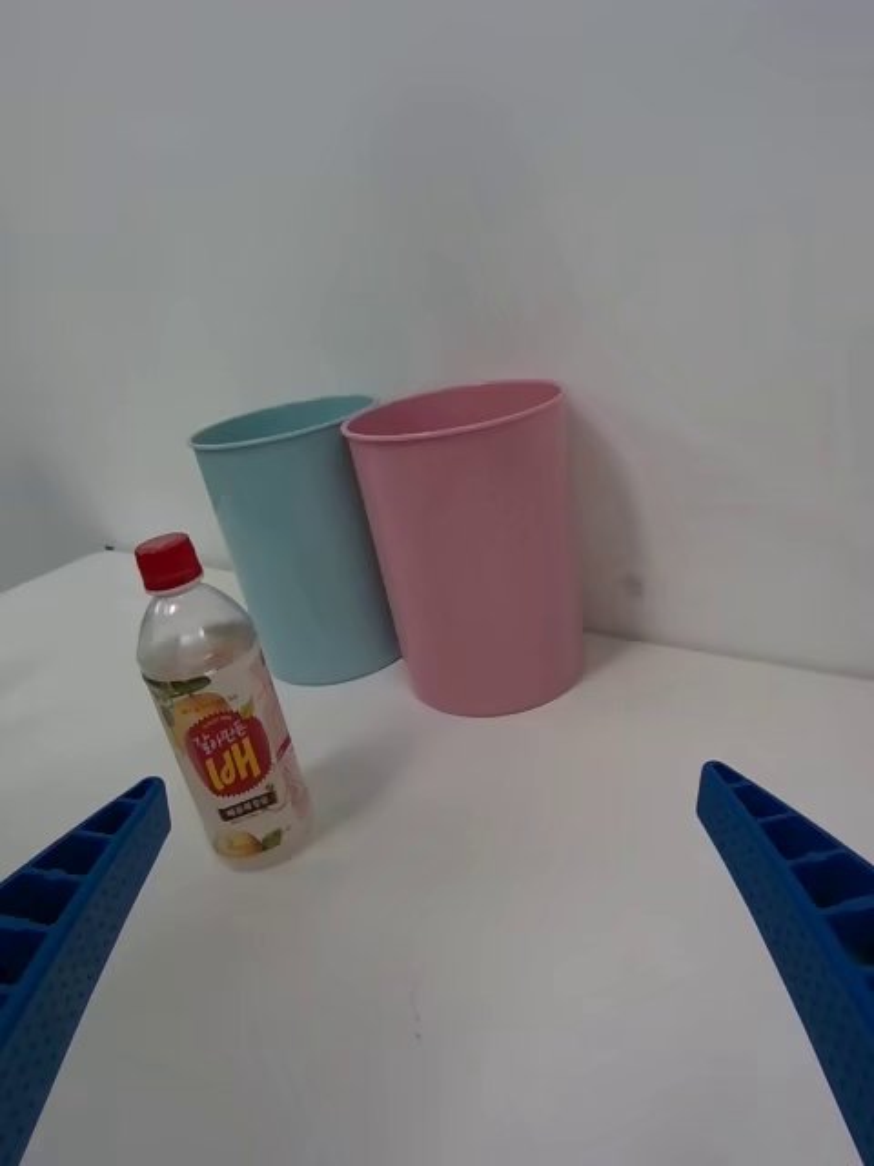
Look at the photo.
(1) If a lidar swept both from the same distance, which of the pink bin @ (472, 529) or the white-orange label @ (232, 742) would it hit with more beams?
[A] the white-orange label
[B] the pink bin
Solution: [B] the pink bin
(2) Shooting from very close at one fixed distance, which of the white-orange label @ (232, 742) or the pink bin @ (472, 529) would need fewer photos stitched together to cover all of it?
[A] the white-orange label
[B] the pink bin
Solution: [A] the white-orange label
